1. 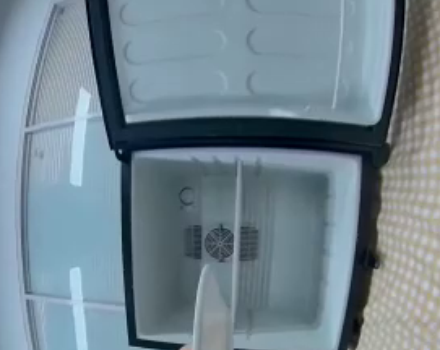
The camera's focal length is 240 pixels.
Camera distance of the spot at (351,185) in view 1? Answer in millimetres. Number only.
441
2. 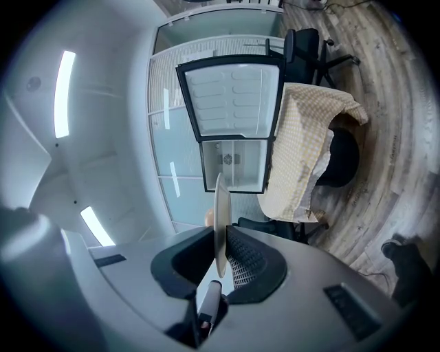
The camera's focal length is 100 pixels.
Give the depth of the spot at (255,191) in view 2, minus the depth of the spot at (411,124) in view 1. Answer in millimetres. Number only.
398
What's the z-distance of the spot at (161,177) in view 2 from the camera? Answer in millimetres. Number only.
1762
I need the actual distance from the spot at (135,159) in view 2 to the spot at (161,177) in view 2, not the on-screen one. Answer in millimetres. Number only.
693
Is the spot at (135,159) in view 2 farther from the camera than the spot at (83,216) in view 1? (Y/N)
Y
